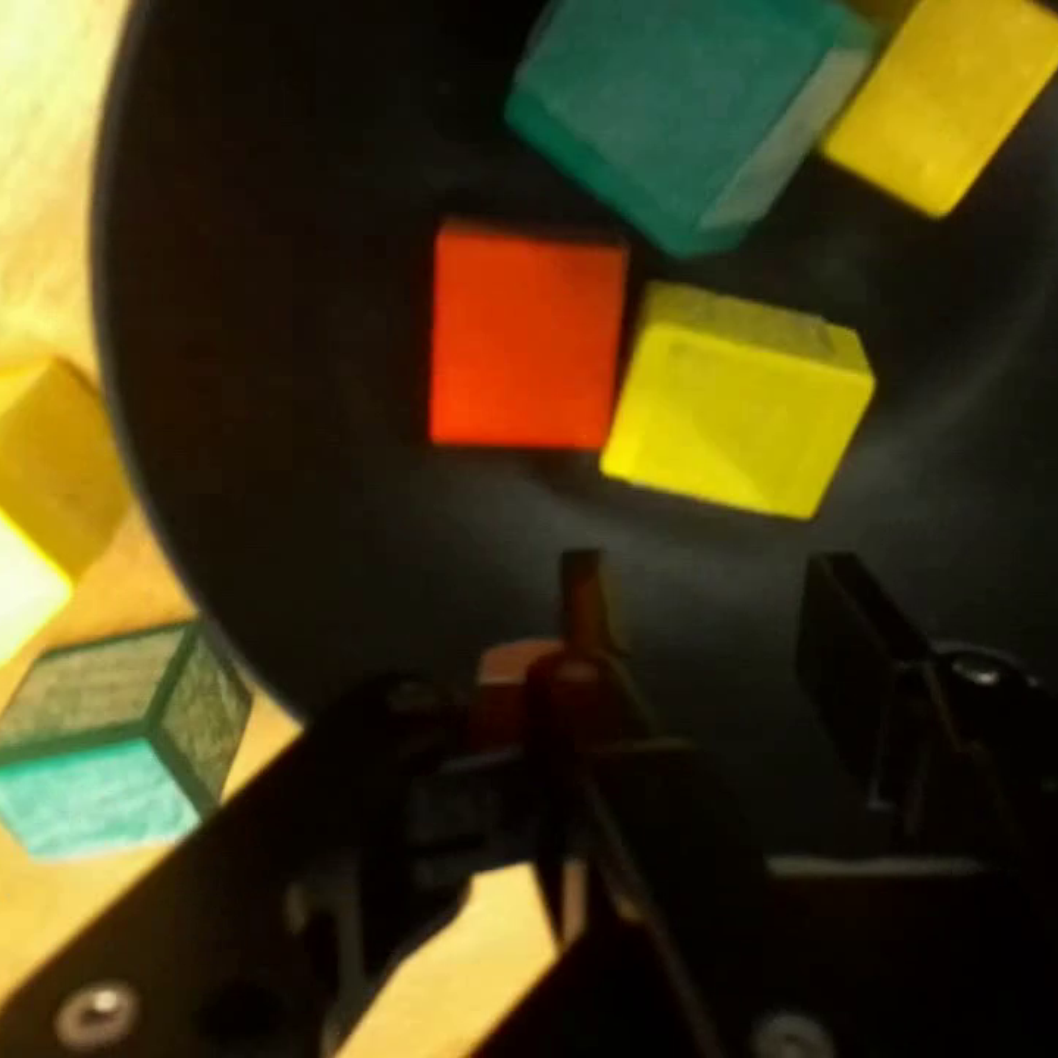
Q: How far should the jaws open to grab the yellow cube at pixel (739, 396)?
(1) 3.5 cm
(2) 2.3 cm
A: 1
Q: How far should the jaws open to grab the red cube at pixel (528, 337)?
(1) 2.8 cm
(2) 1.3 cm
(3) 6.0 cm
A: 1
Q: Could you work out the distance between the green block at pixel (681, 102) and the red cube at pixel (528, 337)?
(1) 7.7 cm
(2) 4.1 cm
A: 2
